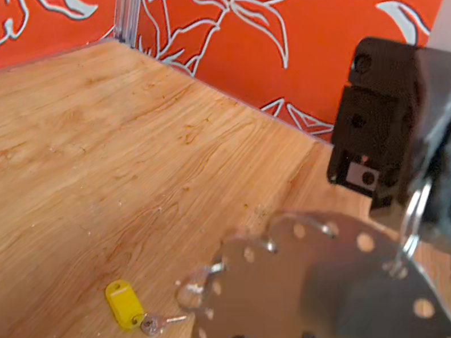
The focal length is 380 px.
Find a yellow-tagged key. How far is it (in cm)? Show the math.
Location: (120, 296)
Edges: (114, 281), (135, 327)
Size in the image = √((135 − 114)² + (327 − 281)²) = 51 px
Physical size ≈ 4.6 cm
Distance from the camera = focal length × physical size / size in the image = 380 × 4.6 / 51 = 34.3 cm
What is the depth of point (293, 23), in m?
0.719
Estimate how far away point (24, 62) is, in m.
0.641
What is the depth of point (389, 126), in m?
0.162
